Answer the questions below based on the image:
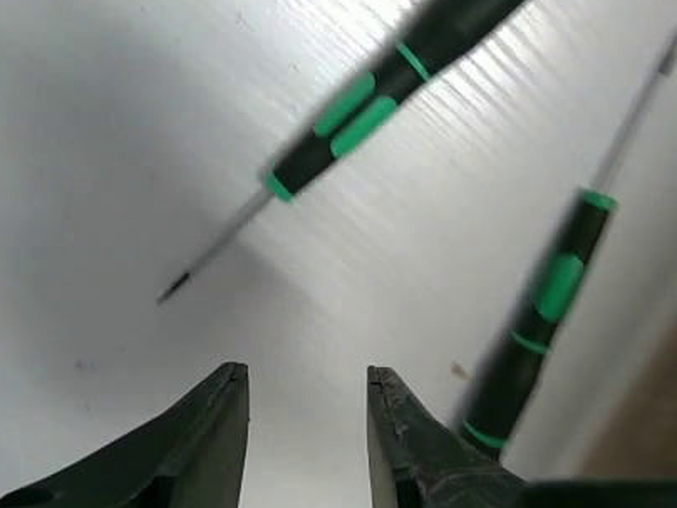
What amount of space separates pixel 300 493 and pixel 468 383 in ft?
0.24

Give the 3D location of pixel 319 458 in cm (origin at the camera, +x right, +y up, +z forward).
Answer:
(-0.7, -7.1, 22.5)

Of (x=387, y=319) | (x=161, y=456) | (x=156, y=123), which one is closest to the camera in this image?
(x=161, y=456)

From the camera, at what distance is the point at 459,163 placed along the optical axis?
19.3 cm

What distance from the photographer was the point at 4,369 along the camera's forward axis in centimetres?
19.9

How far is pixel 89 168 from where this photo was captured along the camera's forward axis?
0.592 feet

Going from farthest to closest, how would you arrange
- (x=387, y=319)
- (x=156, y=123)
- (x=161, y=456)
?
(x=387, y=319)
(x=156, y=123)
(x=161, y=456)

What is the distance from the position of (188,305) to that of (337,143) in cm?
6.7

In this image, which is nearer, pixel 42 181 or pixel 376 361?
pixel 42 181

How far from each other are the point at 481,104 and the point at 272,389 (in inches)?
4.27

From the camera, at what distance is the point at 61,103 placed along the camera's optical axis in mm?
173

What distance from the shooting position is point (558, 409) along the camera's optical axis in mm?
231

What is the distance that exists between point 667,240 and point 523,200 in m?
0.05

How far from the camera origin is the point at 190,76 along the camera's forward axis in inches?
6.90

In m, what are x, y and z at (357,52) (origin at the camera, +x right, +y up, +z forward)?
(0.005, 0.053, 0.179)

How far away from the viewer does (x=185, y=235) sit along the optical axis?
191mm

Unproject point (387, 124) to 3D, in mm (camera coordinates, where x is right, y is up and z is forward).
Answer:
(14, 36, 186)

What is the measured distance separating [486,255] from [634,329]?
0.06m

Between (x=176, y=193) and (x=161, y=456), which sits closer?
(x=161, y=456)

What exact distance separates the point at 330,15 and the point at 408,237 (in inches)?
2.58

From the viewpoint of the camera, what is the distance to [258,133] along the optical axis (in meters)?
0.18

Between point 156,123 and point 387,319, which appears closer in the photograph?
point 156,123

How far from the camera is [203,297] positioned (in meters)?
0.20
